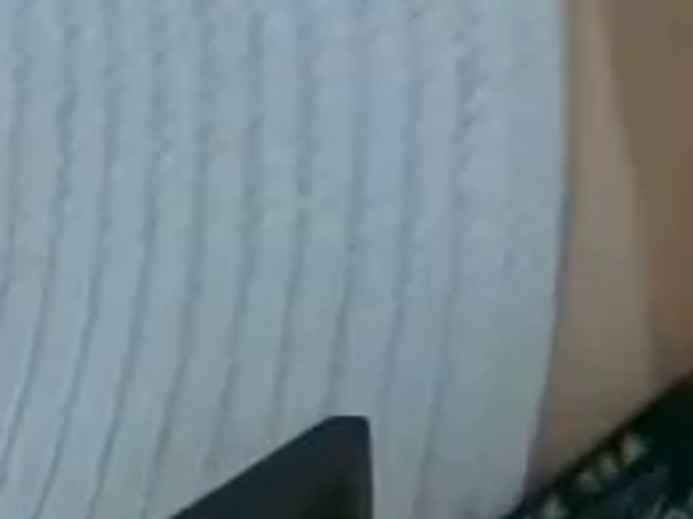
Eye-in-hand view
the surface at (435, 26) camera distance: 4.9 inches.
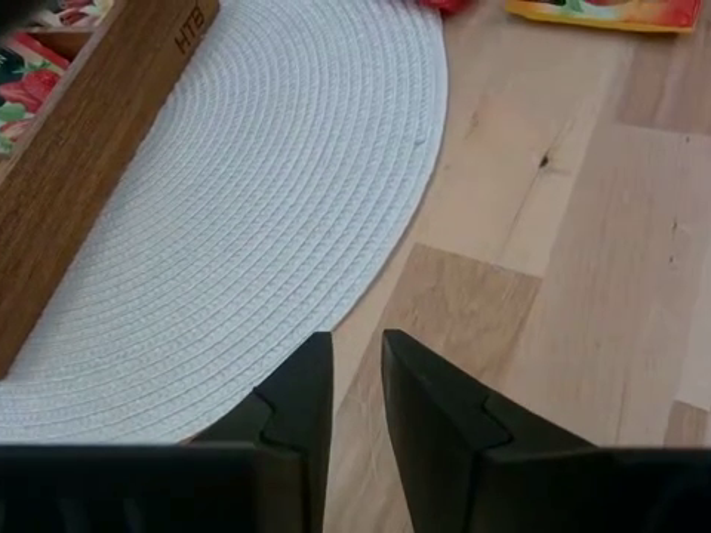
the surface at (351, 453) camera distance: 6.3 inches.
